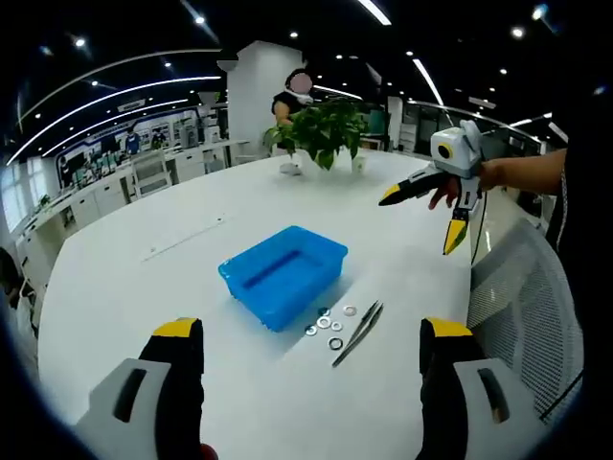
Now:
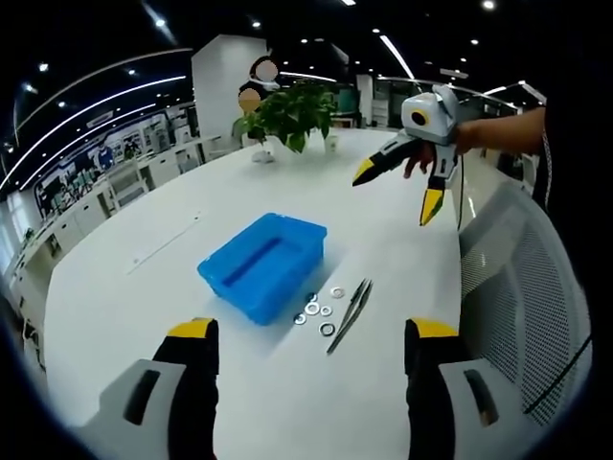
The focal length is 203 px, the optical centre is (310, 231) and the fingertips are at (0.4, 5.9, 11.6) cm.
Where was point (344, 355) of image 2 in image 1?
[350, 369]
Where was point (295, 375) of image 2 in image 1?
[300, 382]
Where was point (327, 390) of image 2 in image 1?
[328, 400]
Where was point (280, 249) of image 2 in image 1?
[299, 262]
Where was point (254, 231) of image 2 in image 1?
[277, 241]
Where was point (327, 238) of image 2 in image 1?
[346, 257]
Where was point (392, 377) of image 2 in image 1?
[398, 391]
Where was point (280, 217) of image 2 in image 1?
[303, 231]
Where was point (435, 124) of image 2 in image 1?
[458, 157]
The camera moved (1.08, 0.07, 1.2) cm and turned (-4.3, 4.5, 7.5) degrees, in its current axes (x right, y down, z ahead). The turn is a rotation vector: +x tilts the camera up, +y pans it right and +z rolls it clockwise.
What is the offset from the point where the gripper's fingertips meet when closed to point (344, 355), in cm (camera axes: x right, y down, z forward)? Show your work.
Same point in image 1: (350, 369)
Lens distortion: too large to triangulate
Depth ≈ 19.3 cm
Right of the camera ≈ 3.7 cm
Down from the camera ≈ 13.9 cm
Offset = (right, down, depth) − fingertips = (3.7, 13.9, 19.3) − (0.4, 5.9, 11.6) = (3.3, 8.0, 7.7) cm
Between the fingers? no
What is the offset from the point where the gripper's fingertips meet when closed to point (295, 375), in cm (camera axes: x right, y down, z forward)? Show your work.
Same point in image 1: (300, 382)
Lens distortion: too large to triangulate
Depth ≈ 17.7 cm
Right of the camera ≈ -1.6 cm
Down from the camera ≈ 15.4 cm
Offset = (right, down, depth) − fingertips = (-1.6, 15.4, 17.7) − (0.4, 5.9, 11.6) = (-2.0, 9.5, 6.1) cm
Between the fingers? no
